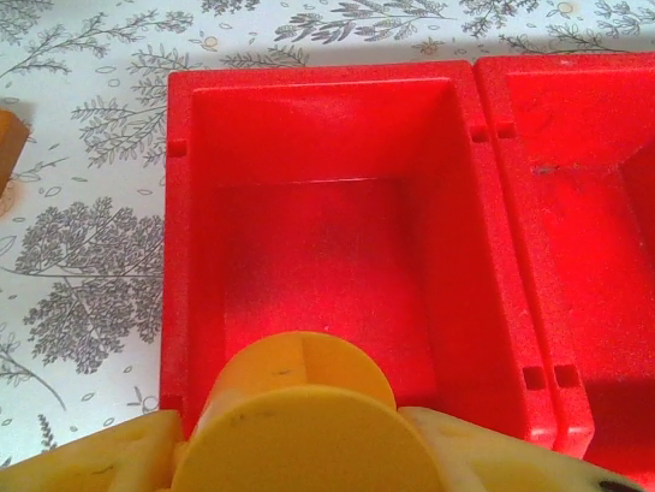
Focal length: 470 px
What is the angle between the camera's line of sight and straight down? 21 deg
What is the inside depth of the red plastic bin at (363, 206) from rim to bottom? 2.9 in
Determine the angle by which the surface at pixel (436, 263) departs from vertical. 2 deg
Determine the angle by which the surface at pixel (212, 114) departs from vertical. 3 deg
